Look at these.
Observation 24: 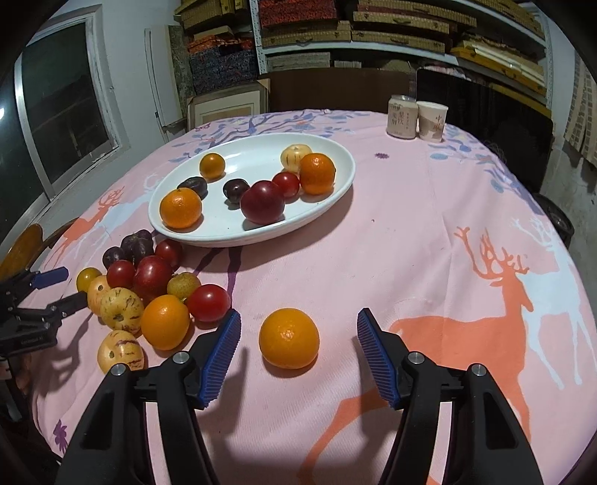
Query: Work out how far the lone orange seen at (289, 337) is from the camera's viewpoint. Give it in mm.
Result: 118 millimeters
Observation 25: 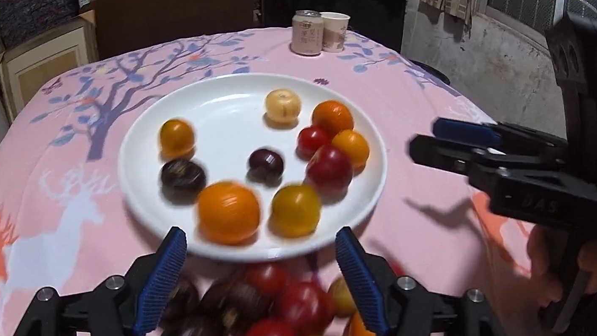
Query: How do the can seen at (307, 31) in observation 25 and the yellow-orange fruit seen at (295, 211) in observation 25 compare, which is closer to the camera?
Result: the yellow-orange fruit
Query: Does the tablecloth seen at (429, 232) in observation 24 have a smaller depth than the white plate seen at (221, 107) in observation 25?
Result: yes
